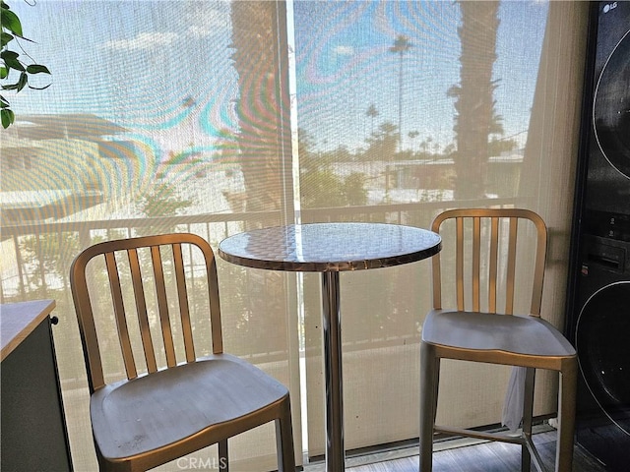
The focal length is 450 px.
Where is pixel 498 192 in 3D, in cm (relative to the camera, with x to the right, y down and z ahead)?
(86, -21, 212)

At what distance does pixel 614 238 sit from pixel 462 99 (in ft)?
2.83

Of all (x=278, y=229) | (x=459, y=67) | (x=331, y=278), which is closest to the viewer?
(x=331, y=278)

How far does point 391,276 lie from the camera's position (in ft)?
6.82

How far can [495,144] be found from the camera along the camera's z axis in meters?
2.08

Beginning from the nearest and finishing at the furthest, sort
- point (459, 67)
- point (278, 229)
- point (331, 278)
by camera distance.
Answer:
1. point (331, 278)
2. point (278, 229)
3. point (459, 67)

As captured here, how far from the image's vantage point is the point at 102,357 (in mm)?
1826

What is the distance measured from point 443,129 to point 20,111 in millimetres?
1672

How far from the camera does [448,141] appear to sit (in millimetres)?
2027

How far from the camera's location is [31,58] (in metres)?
1.59

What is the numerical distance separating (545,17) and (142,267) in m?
2.06

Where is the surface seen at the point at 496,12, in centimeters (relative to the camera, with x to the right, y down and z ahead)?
(79, -98, 197)

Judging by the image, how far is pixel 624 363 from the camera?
184cm

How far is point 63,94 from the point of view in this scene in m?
1.64

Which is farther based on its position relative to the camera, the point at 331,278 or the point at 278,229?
the point at 278,229

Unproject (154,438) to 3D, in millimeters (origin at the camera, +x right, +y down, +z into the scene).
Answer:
(-372, 467, 1043)

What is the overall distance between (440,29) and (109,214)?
5.13 feet

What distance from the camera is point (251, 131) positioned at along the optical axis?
1.82 meters

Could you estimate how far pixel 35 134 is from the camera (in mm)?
1634

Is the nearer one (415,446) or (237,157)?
(237,157)

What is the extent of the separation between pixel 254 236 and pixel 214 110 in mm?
581

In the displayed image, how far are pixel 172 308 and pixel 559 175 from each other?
1.87 meters
